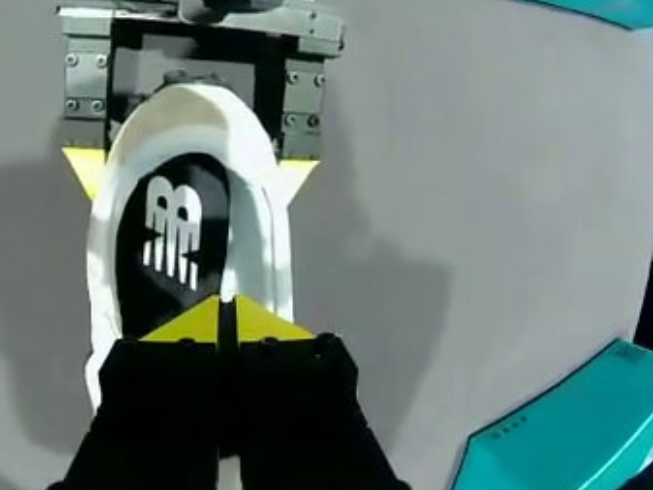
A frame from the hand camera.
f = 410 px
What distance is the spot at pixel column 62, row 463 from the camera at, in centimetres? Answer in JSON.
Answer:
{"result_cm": 23.8}
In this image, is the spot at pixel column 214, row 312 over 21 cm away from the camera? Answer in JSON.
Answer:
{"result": false}
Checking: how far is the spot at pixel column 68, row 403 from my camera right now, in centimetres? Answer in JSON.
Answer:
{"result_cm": 22.8}
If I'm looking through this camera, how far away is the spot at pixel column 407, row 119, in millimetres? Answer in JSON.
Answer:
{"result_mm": 265}
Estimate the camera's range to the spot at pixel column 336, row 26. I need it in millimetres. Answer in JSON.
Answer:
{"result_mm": 166}
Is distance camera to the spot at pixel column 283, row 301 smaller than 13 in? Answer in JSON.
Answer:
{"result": true}
